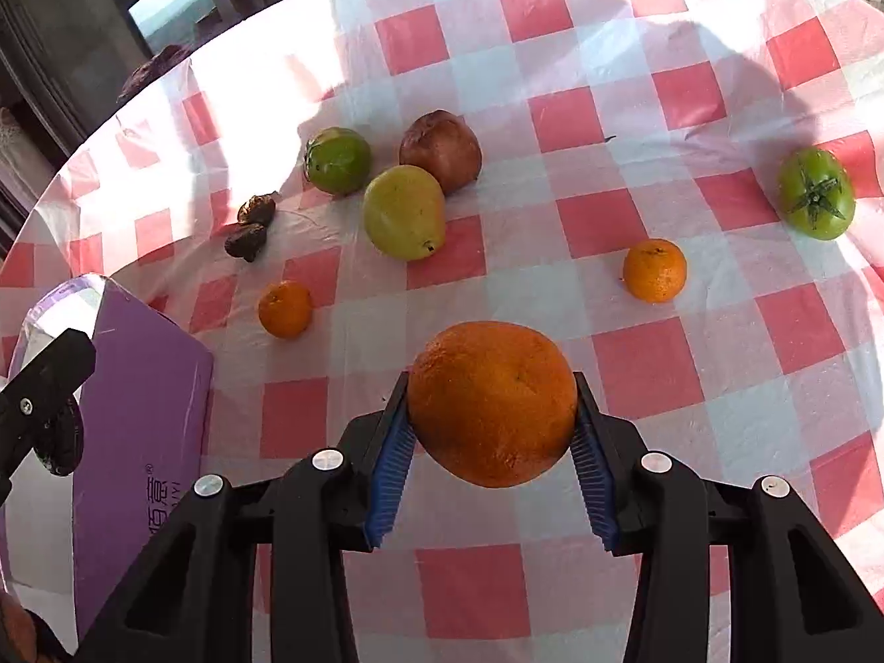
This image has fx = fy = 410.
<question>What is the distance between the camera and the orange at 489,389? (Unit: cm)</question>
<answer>I'd estimate 8.8 centimeters.</answer>
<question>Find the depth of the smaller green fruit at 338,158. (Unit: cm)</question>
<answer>Depth: 29.5 centimeters.</answer>
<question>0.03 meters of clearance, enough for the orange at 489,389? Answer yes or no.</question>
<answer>no</answer>
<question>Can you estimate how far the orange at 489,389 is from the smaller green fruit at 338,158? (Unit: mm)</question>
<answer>Around 266 millimeters.</answer>
